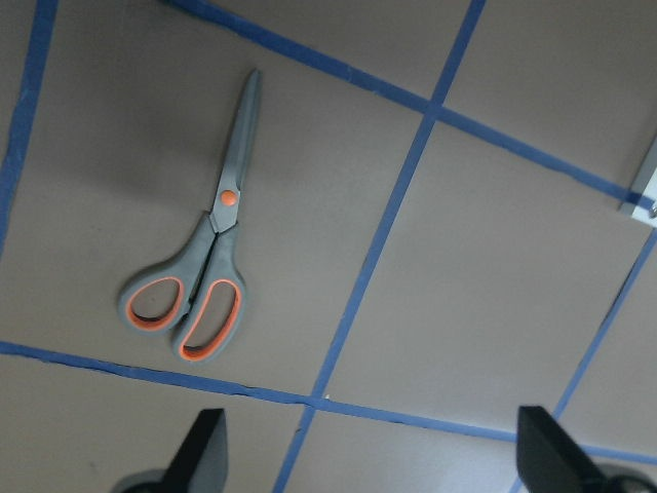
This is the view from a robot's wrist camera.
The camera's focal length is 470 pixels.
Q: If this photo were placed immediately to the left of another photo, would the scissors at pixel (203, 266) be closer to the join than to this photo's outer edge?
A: no
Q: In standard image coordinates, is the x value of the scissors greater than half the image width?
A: no
